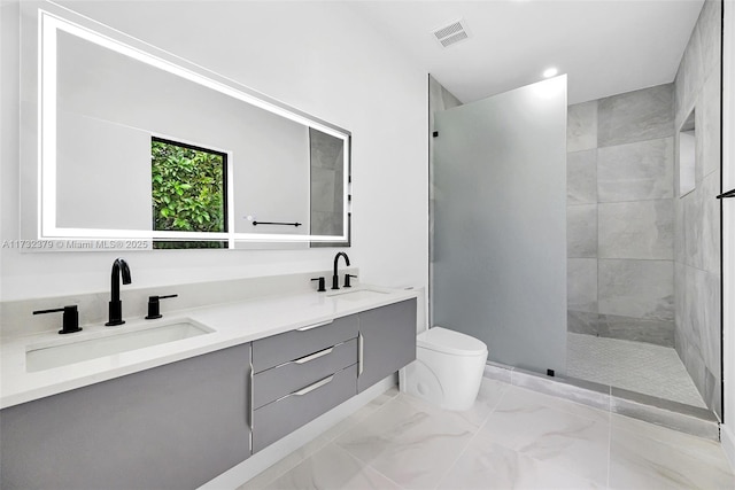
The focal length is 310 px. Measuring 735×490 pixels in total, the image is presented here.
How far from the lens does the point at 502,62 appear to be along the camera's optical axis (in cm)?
260

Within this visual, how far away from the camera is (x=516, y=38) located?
2.29 metres

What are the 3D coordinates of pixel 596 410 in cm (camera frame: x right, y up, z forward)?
(145, -104, 196)

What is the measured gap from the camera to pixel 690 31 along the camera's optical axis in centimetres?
221

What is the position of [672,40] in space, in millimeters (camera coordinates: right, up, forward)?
(2277, 1527, 2316)

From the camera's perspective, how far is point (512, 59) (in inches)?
100

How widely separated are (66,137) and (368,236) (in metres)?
1.47

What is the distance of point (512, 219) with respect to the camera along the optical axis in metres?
2.39

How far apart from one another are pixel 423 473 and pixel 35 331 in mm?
1575

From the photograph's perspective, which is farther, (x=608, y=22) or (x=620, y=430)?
(x=608, y=22)

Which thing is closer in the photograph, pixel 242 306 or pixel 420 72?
pixel 242 306

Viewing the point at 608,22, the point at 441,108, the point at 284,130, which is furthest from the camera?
the point at 441,108

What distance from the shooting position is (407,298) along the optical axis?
63.1 inches

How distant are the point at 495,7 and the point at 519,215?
139cm

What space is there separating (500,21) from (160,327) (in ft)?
8.67

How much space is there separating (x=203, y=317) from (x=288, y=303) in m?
0.36

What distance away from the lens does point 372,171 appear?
211cm

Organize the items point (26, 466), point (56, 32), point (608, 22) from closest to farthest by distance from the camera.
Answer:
point (26, 466)
point (56, 32)
point (608, 22)

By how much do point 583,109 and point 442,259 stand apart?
2422 mm

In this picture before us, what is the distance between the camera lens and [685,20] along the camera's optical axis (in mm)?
2092

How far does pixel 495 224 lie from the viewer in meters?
2.48

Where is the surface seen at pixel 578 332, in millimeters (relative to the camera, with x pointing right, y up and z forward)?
(2345, -971, 3451)

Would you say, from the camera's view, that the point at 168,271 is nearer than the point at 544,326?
Yes
